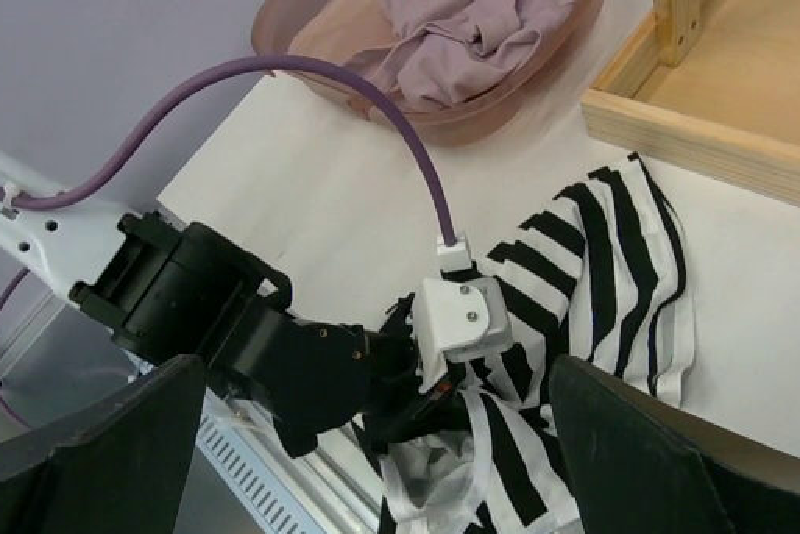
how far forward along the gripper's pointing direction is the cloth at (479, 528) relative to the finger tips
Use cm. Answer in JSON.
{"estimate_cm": 6}

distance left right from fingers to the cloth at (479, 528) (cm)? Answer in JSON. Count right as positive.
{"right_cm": 7}

